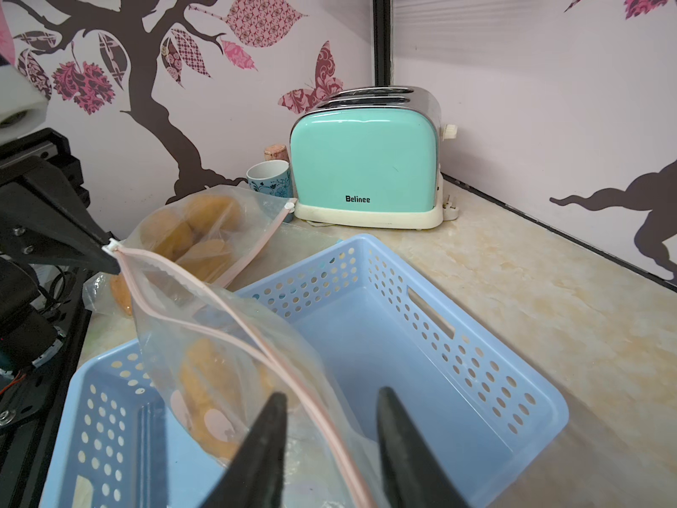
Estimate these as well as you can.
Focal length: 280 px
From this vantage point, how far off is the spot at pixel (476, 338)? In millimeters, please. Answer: It's roughly 249 mm from the lens.
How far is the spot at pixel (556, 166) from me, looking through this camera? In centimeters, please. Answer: Somewhere near 46.4 cm.
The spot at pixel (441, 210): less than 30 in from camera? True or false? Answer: True.
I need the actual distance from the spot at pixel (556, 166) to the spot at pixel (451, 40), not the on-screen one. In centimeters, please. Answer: 29.5 cm
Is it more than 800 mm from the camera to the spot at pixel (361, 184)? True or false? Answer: False.
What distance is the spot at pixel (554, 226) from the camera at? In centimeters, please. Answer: 49.3 cm from the camera.
